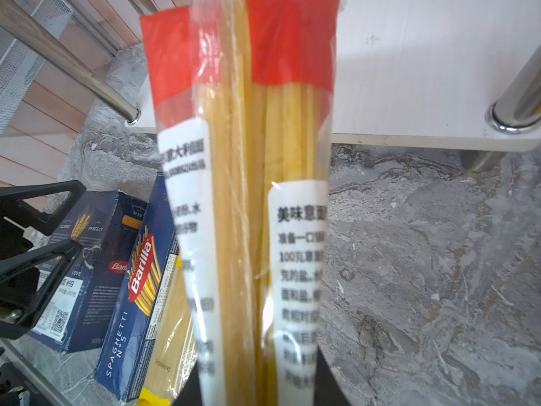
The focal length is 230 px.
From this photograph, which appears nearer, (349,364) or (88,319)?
(349,364)

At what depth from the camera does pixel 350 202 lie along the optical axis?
26.7cm

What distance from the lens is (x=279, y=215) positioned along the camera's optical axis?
0.061 metres

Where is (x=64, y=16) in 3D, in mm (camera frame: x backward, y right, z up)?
(-472, -467, 399)

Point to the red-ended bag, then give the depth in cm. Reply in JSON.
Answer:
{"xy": [244, 176], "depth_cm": 6.1}

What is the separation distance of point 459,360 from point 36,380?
0.567m

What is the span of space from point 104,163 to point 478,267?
24.17 inches

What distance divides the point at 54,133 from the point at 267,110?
0.784 m

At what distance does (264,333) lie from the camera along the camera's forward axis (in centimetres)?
6.2

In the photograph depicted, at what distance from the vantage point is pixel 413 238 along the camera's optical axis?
236 millimetres

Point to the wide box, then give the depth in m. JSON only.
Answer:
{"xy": [96, 246], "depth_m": 0.287}

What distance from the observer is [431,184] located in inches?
9.69

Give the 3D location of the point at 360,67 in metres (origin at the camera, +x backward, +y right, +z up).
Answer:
(-0.242, 0.093, 0.133)

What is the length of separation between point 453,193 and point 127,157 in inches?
20.60

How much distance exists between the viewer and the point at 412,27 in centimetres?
23.6

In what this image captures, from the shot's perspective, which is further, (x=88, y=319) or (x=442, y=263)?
(x=88, y=319)

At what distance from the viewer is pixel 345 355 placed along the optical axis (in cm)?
22.3

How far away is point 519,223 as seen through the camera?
0.214 meters
